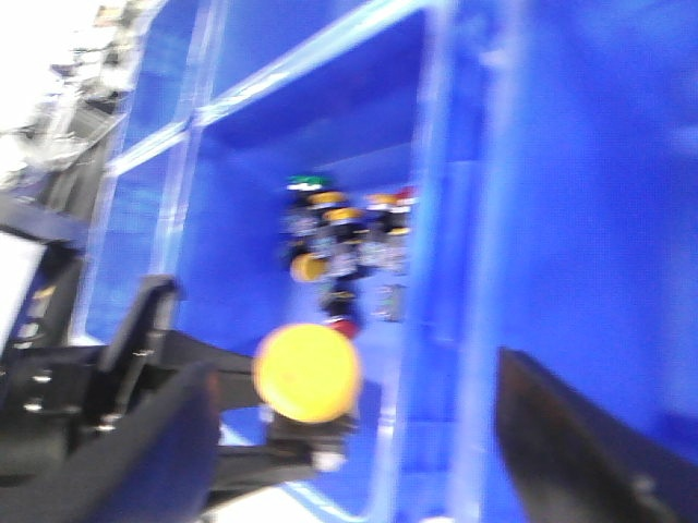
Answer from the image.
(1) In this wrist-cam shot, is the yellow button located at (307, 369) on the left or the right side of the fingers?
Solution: Left.
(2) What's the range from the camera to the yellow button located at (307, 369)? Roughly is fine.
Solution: 200 millimetres.
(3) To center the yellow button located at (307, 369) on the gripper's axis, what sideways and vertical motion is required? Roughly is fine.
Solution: Left by 18 millimetres, then down by 42 millimetres.
